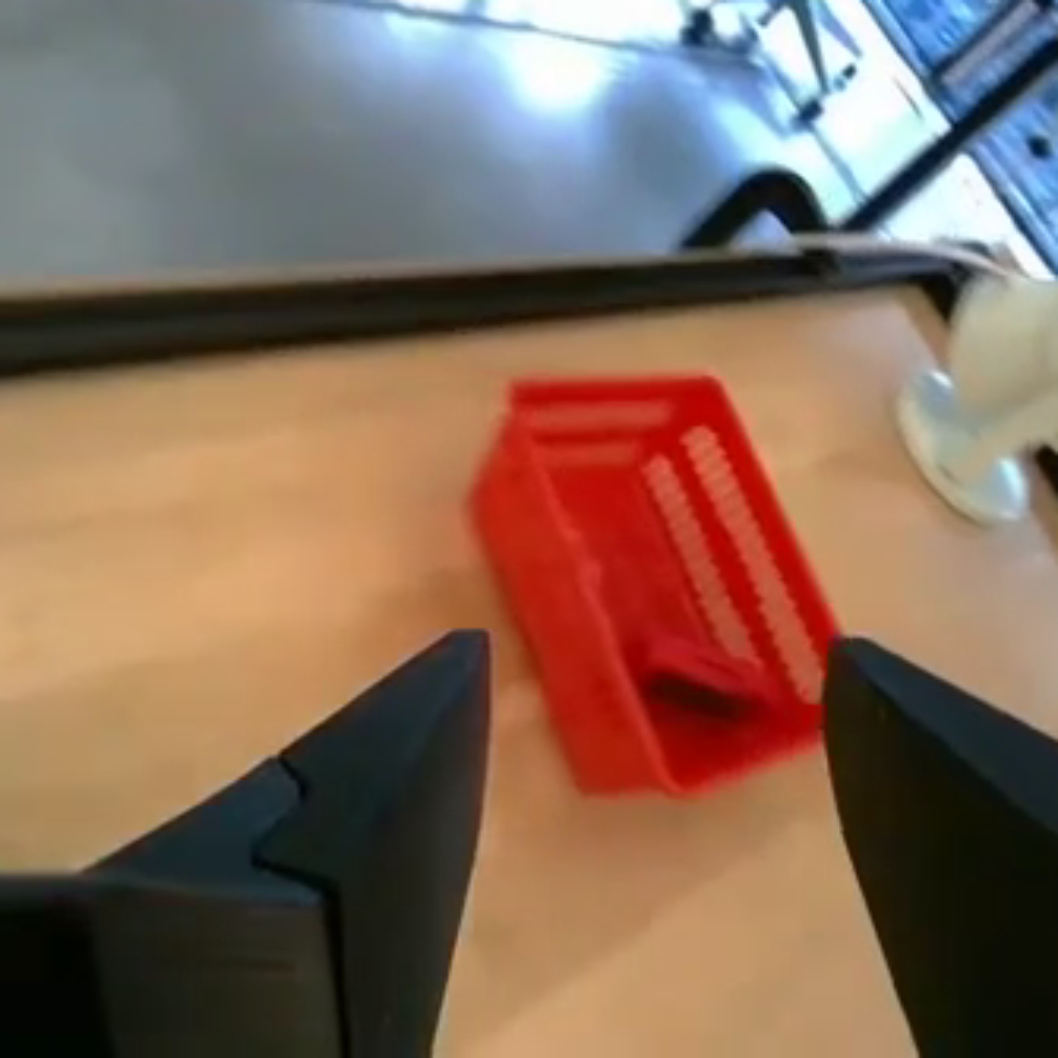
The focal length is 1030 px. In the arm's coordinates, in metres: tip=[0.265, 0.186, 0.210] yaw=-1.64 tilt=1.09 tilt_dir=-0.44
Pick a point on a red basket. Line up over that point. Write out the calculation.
Red basket: pixel (636, 538)
Spot straight below the gripper: (113, 998)
Error right in the picture: about 0.165 m
Error up in the picture: about 0.193 m
Picture right, in the arm's axes = (cos(yaw), sin(yaw)) = (cos(-1.64), sin(-1.64)) = (-0.069, -0.998)
Picture up, in the arm's axes = (-sin(yaw), cos(yaw)) = (0.998, -0.069)
Move = error right * picture right + error up * picture up = 0.165 * (-0.069, -0.998) + 0.193 * (0.998, -0.069) = (0.181, -0.178) m
Target = tip + move = (0.265, 0.186) + (0.181, -0.178) = (0.446, 0.008) m
Distance to move = sqrt(0.181^2 + (-0.178)^2) = 0.254 m
Already lined up (within 0.02 m)? 0.254 >= 0.02, so no
